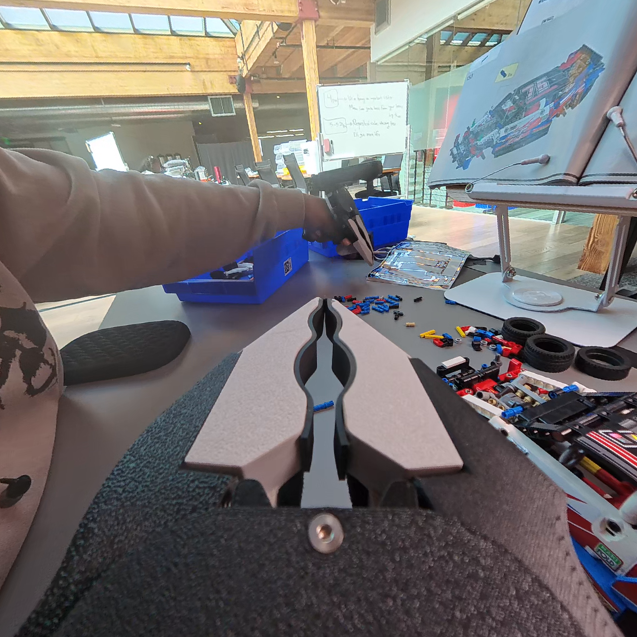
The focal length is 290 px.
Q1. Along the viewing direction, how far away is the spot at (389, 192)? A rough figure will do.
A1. 3.9 m

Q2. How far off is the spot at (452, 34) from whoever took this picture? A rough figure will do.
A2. 4.4 m

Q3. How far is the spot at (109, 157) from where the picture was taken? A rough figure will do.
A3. 4.0 m

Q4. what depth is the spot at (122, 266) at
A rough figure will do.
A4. 0.4 m

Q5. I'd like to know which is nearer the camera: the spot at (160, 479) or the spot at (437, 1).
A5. the spot at (160, 479)

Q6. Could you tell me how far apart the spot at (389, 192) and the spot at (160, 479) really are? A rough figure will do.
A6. 4.3 m

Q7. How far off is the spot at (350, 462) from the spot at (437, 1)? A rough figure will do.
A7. 6.1 m

